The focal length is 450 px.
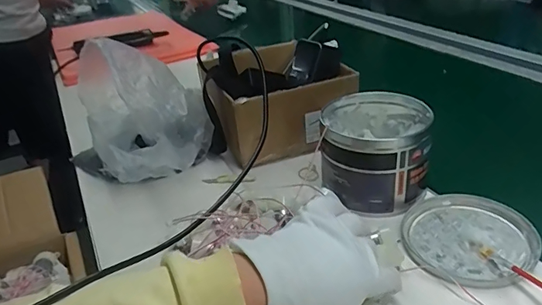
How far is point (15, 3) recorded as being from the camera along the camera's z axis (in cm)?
110.5

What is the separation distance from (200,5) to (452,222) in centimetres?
107.9

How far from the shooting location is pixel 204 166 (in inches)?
25.38

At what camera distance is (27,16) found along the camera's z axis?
3.807ft

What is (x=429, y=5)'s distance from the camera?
61.32 inches

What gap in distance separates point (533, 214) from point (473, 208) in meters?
0.496

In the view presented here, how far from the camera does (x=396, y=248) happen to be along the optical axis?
0.448m

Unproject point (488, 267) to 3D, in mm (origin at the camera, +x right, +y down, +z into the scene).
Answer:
(209, 111, 430)

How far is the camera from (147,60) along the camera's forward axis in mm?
619

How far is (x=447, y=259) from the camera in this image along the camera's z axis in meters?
0.446

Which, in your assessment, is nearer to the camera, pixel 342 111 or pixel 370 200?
pixel 370 200

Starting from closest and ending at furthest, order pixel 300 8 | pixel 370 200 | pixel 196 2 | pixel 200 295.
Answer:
pixel 200 295 < pixel 370 200 < pixel 196 2 < pixel 300 8

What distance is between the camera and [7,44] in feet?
3.716

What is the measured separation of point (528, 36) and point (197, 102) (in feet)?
4.321

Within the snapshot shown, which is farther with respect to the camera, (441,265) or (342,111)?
(342,111)

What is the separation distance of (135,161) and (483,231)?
42.3cm

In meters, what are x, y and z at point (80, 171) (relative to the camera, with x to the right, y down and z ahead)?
(-0.278, 0.028, 0.653)

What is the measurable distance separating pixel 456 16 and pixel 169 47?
1.018 meters

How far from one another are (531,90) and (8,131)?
1.520 m

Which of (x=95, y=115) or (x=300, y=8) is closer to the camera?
(x=95, y=115)

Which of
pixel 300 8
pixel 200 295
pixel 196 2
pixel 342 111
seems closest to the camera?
pixel 200 295

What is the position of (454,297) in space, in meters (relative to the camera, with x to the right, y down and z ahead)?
(0.164, 0.130, 0.399)

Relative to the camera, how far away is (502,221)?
48.2 centimetres
